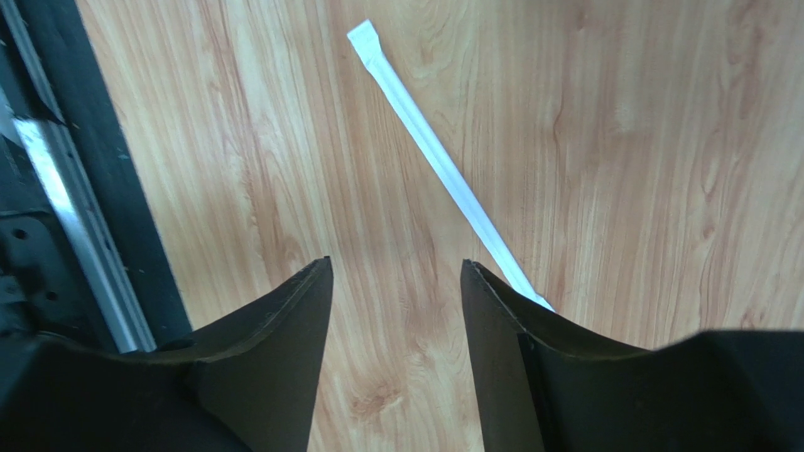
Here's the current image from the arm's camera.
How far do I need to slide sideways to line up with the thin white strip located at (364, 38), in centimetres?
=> 1.7 cm to the left, roughly.
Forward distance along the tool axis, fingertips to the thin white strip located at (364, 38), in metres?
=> That'd be 0.134 m.
